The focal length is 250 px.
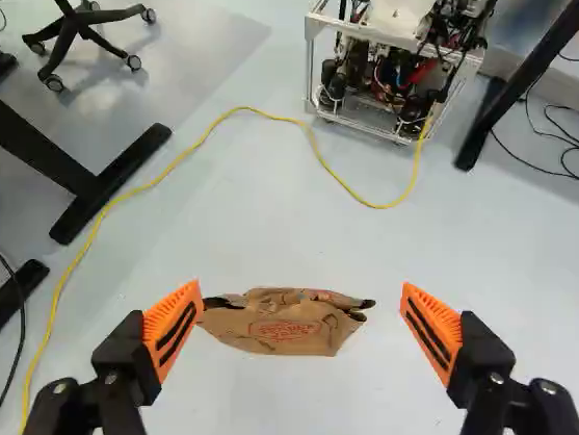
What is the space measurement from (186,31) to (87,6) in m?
0.569

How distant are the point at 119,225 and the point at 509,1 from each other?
5.708ft

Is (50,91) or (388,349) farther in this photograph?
(50,91)

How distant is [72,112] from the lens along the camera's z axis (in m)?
1.211

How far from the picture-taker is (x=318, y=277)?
2.691ft

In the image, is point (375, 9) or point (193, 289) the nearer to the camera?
point (193, 289)

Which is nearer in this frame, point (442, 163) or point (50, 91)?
point (442, 163)

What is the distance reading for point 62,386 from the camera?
100 millimetres

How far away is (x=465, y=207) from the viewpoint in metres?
0.906

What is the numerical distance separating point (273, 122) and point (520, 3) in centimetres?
107.5

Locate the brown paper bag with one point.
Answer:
[283,333]

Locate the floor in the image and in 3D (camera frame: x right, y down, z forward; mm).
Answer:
(292, 425), at (8, 573, 643)

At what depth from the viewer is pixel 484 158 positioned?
99.6cm

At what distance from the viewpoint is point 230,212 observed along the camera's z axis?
3.089 feet

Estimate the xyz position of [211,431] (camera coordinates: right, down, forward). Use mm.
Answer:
(-215, 589, 648)

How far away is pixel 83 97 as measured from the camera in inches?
49.30

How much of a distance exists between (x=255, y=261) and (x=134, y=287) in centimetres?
40.5

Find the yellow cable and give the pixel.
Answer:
(238,107)

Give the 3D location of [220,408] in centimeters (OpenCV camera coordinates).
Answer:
(-19.4, 53.9, 67.1)

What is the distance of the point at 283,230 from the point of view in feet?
2.954
